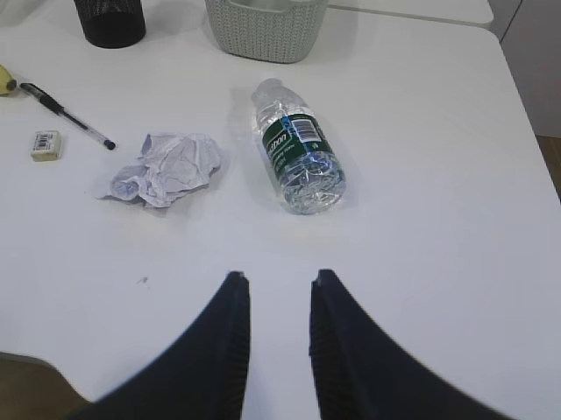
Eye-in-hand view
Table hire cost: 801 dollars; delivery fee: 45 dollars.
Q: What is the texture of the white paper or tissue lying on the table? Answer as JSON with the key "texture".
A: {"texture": "crumpled"}
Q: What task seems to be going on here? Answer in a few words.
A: Picking up items from a table
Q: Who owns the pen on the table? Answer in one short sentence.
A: I can't tell from the photo who owns the pen.
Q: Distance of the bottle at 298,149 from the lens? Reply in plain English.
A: The bottle at 298,149 sits about 39.5 centimeters away.
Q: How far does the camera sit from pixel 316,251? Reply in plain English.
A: 39.4 centimeters, roughly.
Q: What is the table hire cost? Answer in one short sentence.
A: The table hire cost is 801 dollars.
